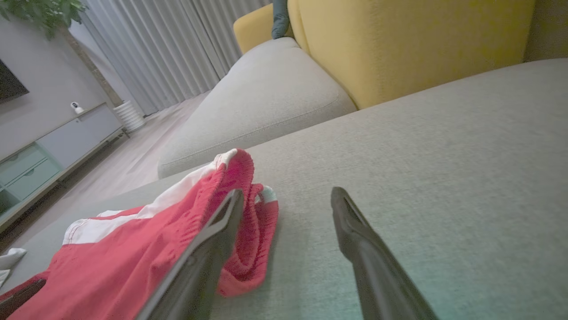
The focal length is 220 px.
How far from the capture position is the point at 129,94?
352.8cm

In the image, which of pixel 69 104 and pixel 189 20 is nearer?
pixel 69 104

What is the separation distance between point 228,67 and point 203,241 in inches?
150.25

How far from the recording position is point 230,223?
8.7 cm

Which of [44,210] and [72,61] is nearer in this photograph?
[44,210]

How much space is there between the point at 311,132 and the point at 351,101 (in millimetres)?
280

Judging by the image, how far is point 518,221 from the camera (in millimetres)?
126

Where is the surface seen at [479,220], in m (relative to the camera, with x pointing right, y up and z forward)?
(0.123, -0.027, 0.134)

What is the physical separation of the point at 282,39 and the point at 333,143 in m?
2.143

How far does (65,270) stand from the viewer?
20.5 cm

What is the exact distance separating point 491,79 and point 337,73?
0.414 metres

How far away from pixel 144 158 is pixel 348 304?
213.3 cm

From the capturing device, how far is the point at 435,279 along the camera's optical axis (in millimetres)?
119

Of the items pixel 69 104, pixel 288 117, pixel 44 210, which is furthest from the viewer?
pixel 69 104

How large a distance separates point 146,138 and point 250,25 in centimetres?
167.2

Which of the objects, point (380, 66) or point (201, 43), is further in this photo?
point (201, 43)

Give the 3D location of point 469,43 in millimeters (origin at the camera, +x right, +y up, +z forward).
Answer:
(324, 235, 367)

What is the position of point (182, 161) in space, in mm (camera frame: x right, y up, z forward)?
(-259, 42, 557)

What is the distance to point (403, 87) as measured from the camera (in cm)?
41.8

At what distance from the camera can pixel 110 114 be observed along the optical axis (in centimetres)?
262.3

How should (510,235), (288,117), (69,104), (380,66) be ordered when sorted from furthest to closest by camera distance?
(69,104), (288,117), (380,66), (510,235)

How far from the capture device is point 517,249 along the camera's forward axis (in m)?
0.115

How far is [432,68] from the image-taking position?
39.1 centimetres
